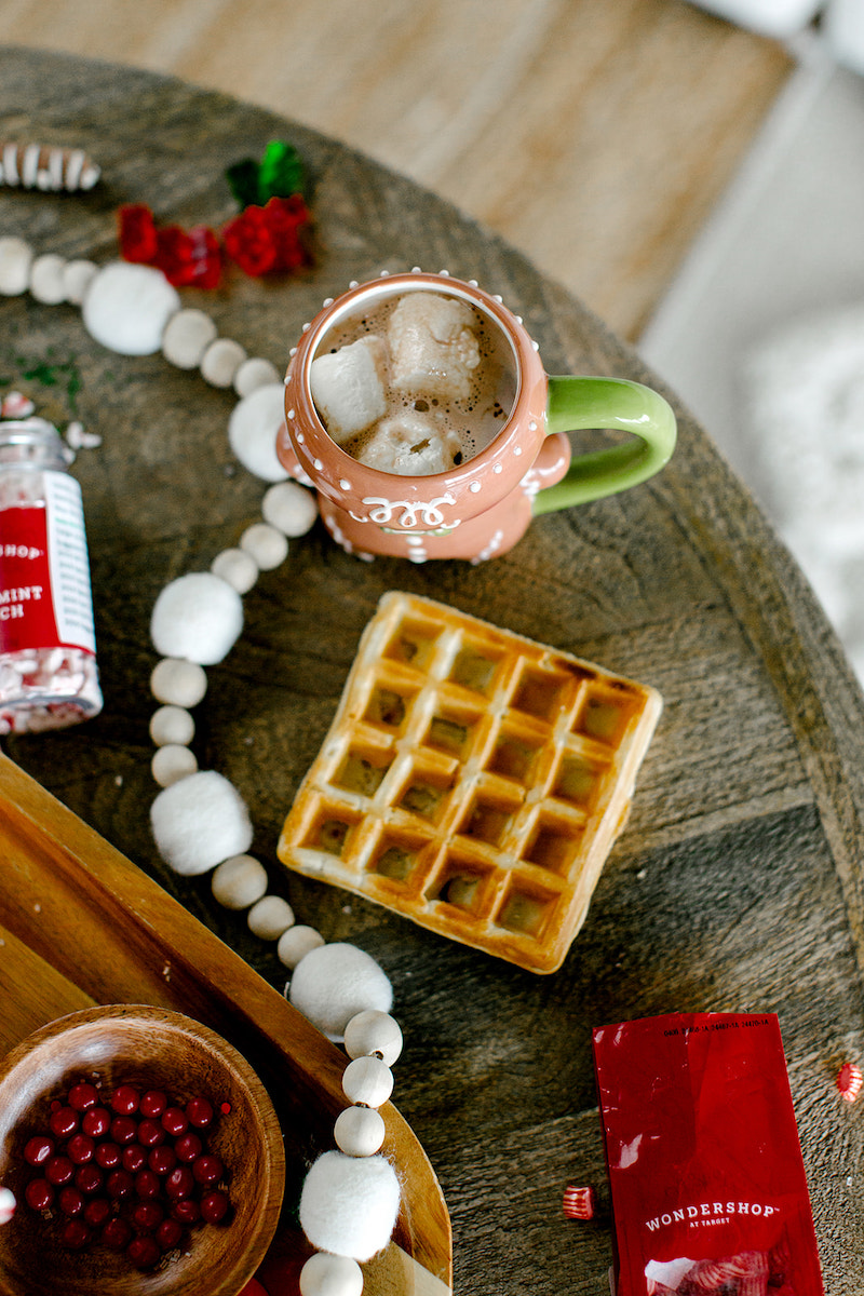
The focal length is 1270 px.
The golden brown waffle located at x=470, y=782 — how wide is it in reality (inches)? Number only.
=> 4.6
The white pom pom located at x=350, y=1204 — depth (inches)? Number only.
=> 15.8
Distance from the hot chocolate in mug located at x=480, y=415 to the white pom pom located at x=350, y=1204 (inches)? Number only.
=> 10.2
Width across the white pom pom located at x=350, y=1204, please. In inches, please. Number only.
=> 1.2
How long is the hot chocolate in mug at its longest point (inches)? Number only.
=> 5.2
